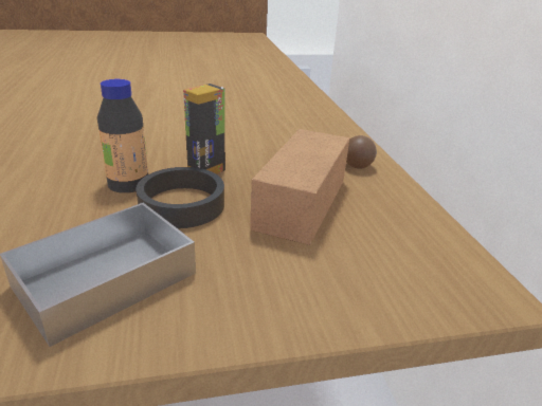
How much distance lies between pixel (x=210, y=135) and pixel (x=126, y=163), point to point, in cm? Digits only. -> 9.9
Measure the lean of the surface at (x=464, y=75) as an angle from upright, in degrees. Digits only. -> 0
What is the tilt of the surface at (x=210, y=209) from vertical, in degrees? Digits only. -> 0
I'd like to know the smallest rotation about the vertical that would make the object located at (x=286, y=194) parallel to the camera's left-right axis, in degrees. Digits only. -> 69
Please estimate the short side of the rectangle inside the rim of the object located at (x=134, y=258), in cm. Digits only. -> 7.8
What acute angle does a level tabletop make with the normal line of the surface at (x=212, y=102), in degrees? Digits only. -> 0
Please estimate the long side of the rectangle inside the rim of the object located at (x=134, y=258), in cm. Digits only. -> 11.9
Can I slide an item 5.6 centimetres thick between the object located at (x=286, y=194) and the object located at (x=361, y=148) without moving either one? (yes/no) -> no
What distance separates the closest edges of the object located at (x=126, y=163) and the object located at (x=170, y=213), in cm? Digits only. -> 1.4
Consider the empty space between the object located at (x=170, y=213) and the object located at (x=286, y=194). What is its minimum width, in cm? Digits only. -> 4.1
